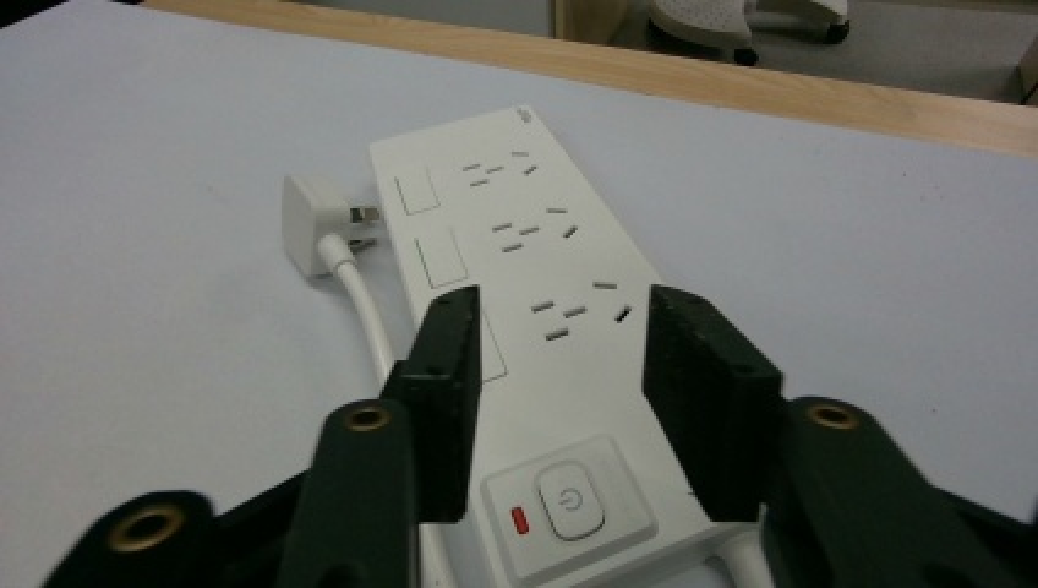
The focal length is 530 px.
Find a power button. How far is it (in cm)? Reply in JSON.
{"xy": [571, 501], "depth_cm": 13.3}
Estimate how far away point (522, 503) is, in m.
0.14
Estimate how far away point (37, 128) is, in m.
0.34
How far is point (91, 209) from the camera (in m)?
0.28
